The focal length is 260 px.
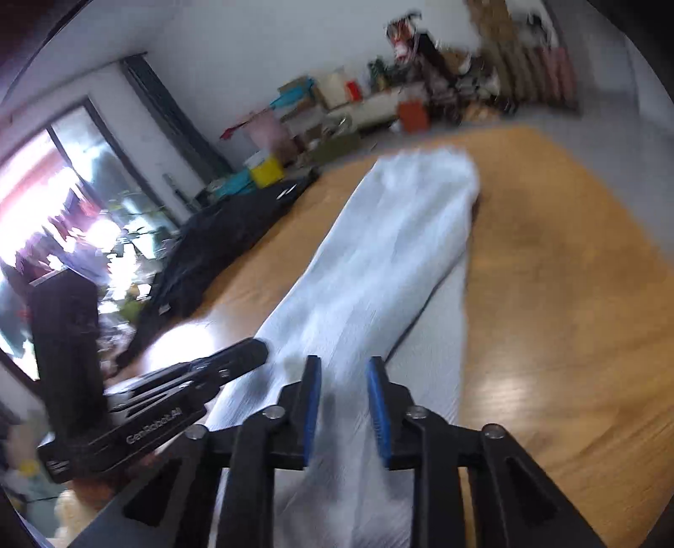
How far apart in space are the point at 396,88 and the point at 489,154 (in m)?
2.057

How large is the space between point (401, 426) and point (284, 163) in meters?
2.902

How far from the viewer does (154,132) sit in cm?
205.9

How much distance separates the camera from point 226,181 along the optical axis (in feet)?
8.579

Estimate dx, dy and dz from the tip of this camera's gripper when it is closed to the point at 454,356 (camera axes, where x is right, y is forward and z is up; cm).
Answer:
(7.9, 3.5, -0.7)

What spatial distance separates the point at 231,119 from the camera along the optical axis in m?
2.320

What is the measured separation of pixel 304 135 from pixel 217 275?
85.96 inches

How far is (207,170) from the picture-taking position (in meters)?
2.664

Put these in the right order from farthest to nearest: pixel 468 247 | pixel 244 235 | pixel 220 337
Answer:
pixel 244 235, pixel 220 337, pixel 468 247

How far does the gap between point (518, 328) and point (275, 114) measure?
8.461ft

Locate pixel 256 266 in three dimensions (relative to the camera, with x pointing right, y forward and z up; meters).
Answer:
(-0.145, 0.435, 0.049)

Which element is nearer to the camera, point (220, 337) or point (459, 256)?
point (459, 256)

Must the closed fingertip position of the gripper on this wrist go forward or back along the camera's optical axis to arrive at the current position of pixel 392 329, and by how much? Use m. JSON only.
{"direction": "forward", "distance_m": 0.052}

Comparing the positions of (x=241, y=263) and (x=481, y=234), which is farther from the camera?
(x=241, y=263)

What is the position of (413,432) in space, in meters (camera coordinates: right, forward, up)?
(0.025, 0.075, -0.046)

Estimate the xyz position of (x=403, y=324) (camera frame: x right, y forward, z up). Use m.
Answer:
(0.046, 0.185, -0.022)

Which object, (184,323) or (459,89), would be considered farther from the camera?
(459,89)

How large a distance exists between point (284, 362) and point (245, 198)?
526 mm

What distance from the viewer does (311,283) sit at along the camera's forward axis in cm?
26.0

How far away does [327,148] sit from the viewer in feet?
6.534

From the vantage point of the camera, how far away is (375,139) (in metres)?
1.991

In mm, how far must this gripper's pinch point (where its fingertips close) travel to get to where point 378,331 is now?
58

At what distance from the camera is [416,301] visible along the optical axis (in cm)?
19.2

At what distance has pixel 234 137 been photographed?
248.7cm

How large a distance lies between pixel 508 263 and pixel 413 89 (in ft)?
7.246

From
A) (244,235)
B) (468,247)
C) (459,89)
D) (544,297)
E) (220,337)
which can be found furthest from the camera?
(459,89)

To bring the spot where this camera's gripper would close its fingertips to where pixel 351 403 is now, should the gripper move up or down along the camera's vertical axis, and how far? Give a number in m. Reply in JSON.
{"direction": "down", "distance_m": 0.032}
